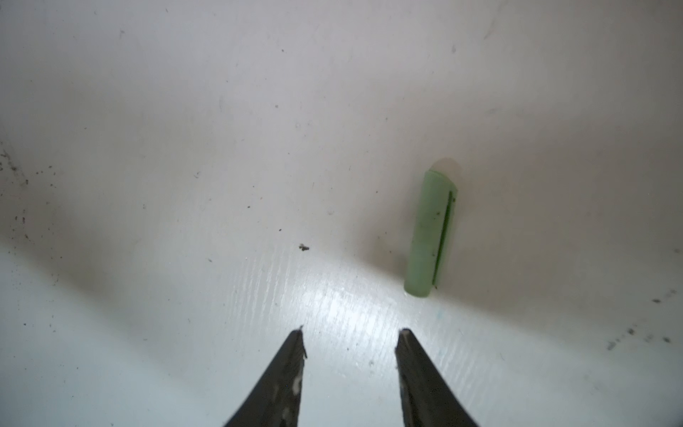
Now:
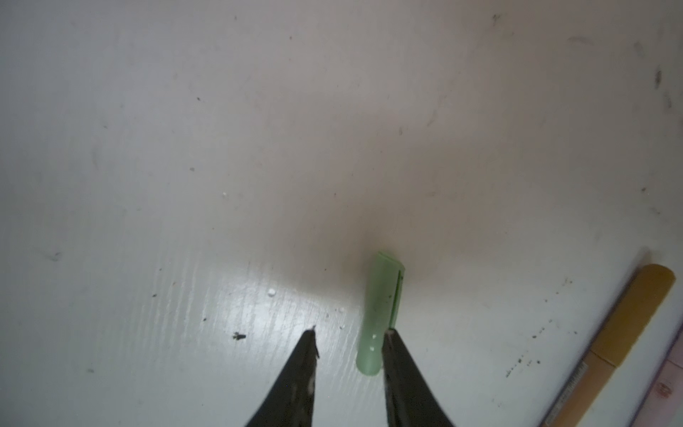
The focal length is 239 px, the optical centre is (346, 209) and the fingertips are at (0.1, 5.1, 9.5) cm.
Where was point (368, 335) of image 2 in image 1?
[417, 252]
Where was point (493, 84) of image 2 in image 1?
out of view
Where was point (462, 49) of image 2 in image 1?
out of view
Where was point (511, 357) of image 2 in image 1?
[615, 323]
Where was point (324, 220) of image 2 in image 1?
[375, 142]
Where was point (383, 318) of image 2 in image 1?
[432, 235]
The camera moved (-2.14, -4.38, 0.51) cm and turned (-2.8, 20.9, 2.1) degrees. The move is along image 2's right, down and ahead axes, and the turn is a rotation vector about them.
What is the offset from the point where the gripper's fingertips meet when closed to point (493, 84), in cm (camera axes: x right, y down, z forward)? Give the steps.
In image 1: out of view, so can't triangulate
Depth ~ 12.1 cm
Right of the camera ~ 7.4 cm
Down from the camera ~ -5.9 cm
Offset = (right, down, depth) - fingertips = (7.4, -5.9, 12.1) - (0.1, 5.1, 9.5) = (7.3, -11.0, 2.6) cm
Is that point where the fingertips would close? no
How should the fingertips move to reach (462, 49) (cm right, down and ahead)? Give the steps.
In image 1: out of view, so can't triangulate
Depth ~ 11.8 cm
Right of the camera ~ 5.7 cm
Down from the camera ~ -7.4 cm
Offset = (right, down, depth) - fingertips = (5.7, -7.4, 11.8) - (0.1, 5.1, 9.5) = (5.6, -12.5, 2.3) cm
Is that point where the fingertips would close? no
